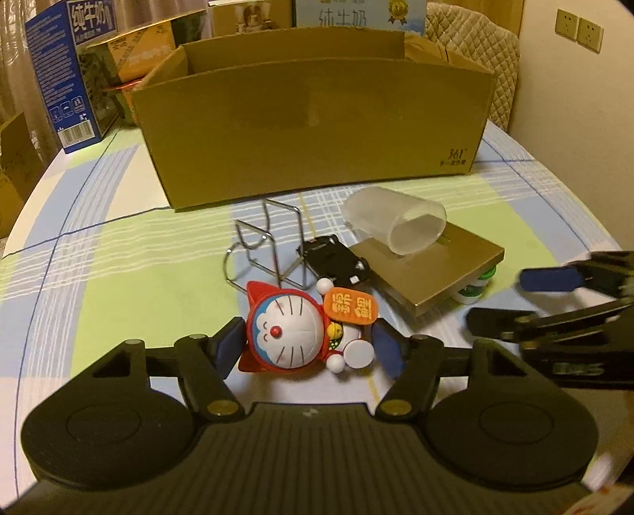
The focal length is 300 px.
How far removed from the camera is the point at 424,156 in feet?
0.90

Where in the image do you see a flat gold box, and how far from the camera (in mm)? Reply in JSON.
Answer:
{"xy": [447, 273], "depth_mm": 172}

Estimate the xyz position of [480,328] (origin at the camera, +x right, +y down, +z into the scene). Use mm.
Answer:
(107, 49, 159)

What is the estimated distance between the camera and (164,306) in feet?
0.66

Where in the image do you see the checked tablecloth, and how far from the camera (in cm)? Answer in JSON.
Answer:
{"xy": [111, 277], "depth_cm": 21.7}

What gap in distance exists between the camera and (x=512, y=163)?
33.3 cm

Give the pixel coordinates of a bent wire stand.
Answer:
[275, 259]

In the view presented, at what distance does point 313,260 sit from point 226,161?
0.12 m

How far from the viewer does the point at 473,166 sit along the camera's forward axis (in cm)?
31.7

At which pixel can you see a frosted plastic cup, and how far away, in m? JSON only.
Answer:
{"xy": [396, 226], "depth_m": 0.191}

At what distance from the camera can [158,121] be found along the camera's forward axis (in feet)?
0.64

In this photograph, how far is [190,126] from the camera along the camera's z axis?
0.21m

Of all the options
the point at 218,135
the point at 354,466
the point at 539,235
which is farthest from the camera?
the point at 539,235

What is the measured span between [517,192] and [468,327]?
226mm

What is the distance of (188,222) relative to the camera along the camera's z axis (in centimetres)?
26.0

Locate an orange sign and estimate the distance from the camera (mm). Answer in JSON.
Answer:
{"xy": [351, 309], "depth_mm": 147}

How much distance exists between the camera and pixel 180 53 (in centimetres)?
28.6

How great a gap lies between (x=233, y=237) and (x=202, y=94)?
12.1 cm

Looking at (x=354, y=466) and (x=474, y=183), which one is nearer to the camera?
(x=354, y=466)

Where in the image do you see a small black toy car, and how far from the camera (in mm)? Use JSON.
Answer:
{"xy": [335, 261], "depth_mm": 202}

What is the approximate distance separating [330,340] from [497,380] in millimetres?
93

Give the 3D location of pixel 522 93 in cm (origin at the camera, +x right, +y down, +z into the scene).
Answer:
(68.9, -51.4, 67.1)

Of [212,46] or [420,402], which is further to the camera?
[212,46]
